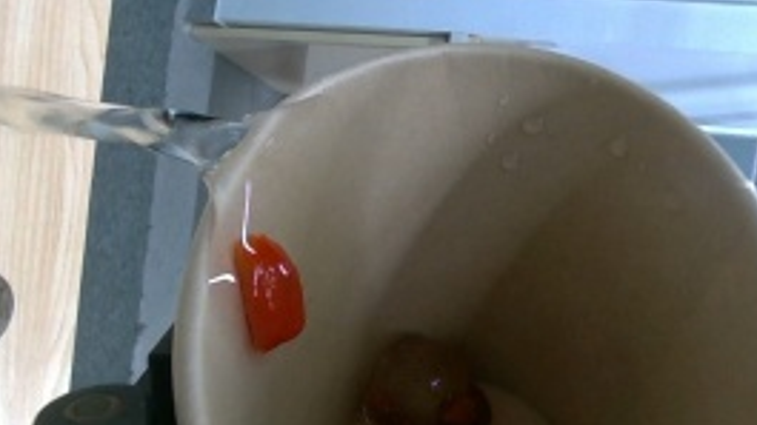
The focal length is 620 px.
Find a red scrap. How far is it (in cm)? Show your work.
Position in the image: (272, 292)
Edges: (257, 235), (282, 344)
Apparent size = √((282 − 257)² + (344 − 235)²) = 112 px
Physical size ≈ 1.6 cm
Distance from the camera = focal length × physical size ÷ apparent size = 620 × 1.6 ÷ 112 = 8.9 cm
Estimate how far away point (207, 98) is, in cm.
167.9
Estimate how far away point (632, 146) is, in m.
0.10
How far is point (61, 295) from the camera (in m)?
0.44
